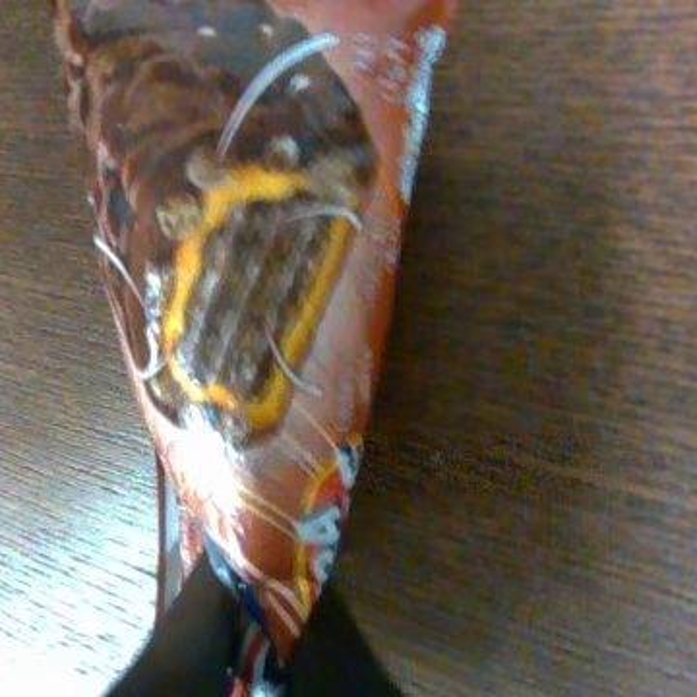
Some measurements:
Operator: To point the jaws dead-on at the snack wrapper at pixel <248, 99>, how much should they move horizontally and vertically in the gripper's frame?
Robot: Move the gripper 0.1 cm to the left and 6.7 cm up.
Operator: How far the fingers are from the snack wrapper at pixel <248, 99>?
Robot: Looks like 6.7 cm.
